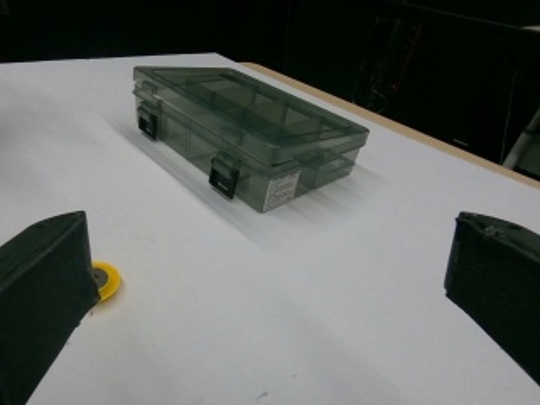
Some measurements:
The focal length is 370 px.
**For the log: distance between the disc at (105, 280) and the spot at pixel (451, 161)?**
39 cm.

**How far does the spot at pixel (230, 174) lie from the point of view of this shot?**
28 cm.

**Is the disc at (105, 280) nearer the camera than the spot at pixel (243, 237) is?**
Yes.

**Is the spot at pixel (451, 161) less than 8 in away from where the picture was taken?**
No.

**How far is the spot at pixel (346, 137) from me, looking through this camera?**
31 cm.

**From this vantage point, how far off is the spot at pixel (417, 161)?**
42 cm.

